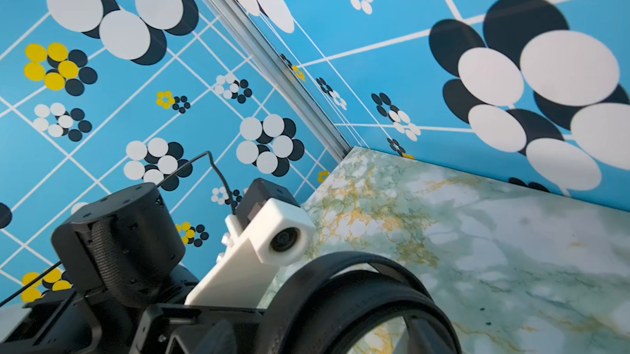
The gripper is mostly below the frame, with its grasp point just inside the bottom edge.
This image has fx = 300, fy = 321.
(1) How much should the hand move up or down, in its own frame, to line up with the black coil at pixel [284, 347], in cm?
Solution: down by 2.9 cm
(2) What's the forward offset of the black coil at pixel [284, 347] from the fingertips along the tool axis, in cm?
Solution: 1.8 cm
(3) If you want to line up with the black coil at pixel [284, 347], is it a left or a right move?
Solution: left
